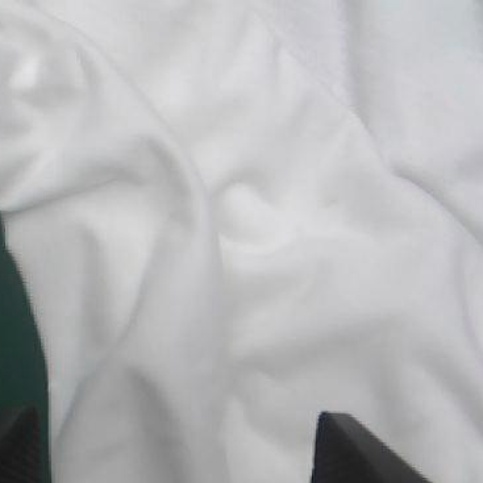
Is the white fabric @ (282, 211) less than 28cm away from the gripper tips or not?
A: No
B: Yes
B: Yes
